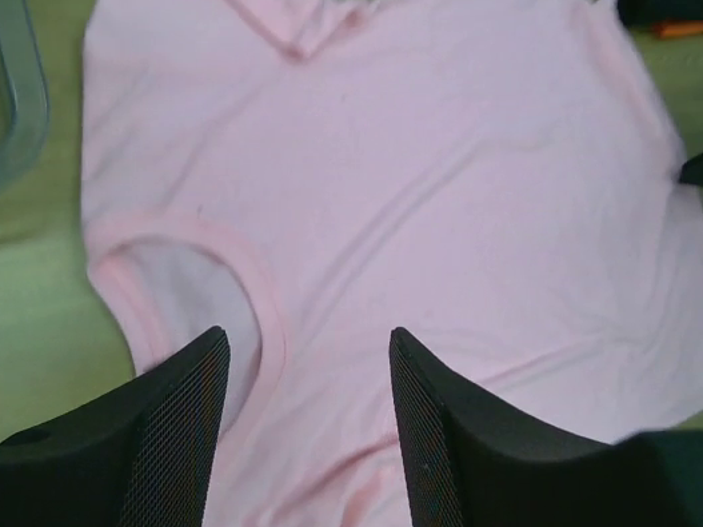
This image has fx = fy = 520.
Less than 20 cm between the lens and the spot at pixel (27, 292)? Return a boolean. false
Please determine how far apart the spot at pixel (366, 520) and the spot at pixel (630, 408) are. roughly 29.7 cm
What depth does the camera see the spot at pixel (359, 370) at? roughly 37.8 cm
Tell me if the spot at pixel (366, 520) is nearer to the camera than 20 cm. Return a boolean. false
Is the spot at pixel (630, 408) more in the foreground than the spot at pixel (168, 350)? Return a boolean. false
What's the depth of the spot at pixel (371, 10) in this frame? roughly 41.9 cm
